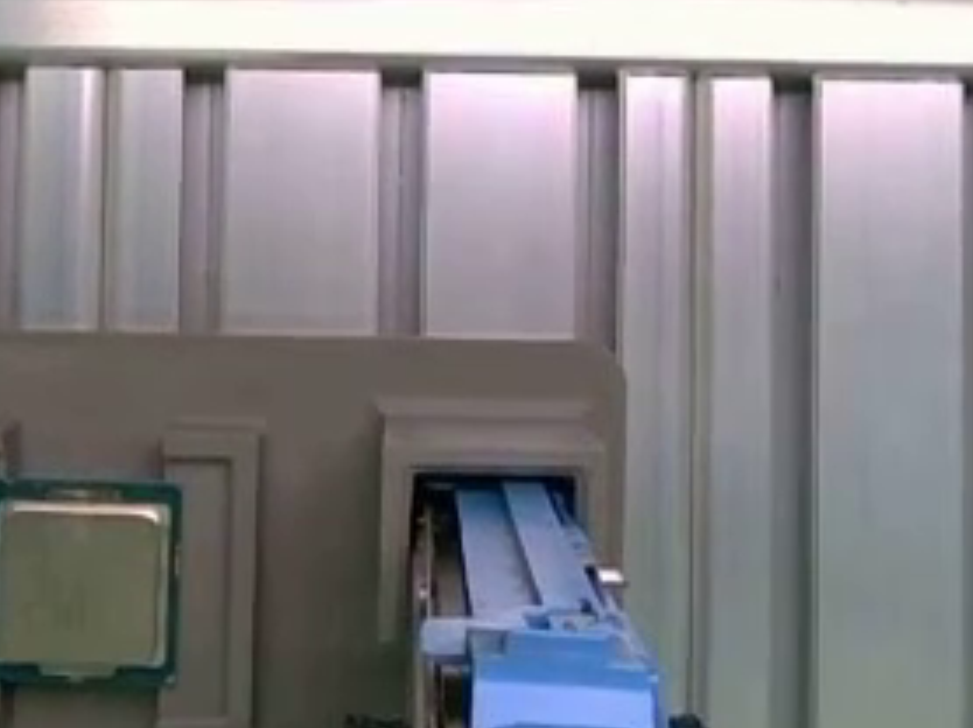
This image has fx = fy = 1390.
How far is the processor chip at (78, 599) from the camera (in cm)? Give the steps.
Physical size ≈ 3.5 cm
Edge pixels: (78, 484), (78, 680)
Size in the image = 680 − 484 = 196 px
Distance = focal length × physical size ÷ size in the image = 1390 × 3.5 ÷ 196 = 24.8 cm
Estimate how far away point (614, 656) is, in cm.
14.3
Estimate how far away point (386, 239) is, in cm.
27.6
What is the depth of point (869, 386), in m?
0.279
